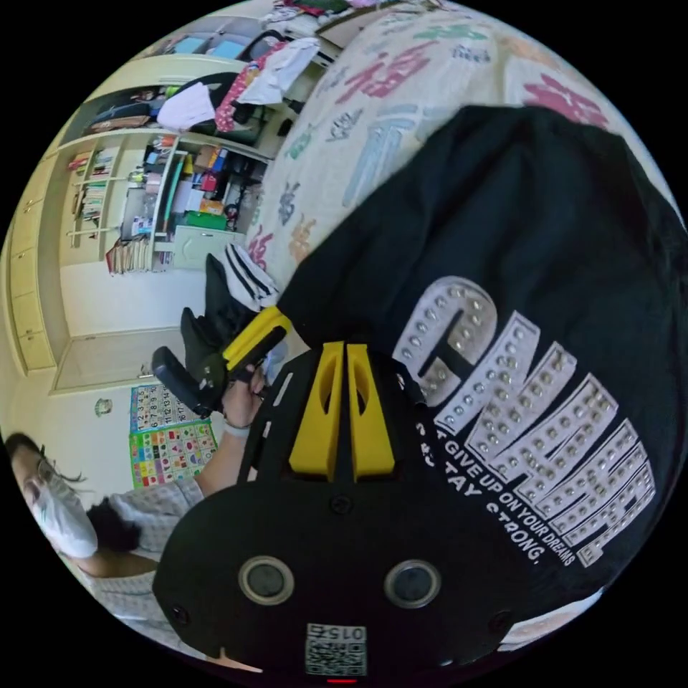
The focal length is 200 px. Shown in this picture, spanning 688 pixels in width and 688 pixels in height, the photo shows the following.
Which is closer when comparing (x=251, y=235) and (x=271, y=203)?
(x=271, y=203)

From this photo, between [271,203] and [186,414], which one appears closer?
[271,203]

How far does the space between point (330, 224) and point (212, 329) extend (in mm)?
283

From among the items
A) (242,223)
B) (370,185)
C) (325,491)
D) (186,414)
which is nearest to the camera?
(325,491)

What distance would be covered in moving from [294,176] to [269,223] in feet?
0.355

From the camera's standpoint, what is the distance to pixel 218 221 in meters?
1.569

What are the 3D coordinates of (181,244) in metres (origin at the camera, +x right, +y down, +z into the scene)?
(-1.487, -0.946, 1.319)

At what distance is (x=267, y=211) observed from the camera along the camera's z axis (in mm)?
353

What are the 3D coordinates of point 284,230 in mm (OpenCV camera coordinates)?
(-106, -204, 306)

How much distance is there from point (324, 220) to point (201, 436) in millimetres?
1751

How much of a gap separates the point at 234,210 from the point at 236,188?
0.864ft

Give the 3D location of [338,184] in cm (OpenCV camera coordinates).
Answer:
(-0.9, -21.2, 21.0)

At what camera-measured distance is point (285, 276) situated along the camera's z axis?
30.6 cm

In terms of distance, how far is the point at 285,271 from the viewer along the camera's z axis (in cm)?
30.6

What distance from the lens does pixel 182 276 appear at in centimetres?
179.2

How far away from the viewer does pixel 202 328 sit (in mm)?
335

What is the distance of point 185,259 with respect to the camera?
1.430 m

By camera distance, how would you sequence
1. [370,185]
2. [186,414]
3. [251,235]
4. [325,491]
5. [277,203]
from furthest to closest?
[186,414] → [251,235] → [277,203] → [370,185] → [325,491]

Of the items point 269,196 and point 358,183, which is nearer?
point 358,183

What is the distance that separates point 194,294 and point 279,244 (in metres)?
2.526

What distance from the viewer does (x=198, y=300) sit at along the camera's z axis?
215.4cm

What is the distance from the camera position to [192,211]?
1.358 m

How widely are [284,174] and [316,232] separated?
21.2 centimetres
